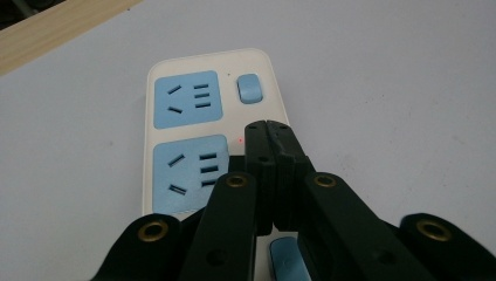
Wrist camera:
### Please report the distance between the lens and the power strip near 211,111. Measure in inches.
The depth is 5.0 inches.

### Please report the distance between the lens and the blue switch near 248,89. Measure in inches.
The depth is 5.2 inches.

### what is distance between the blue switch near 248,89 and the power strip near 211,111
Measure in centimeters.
My estimate is 2.3 centimeters.

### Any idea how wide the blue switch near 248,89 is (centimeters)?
Around 1.2 centimeters across.

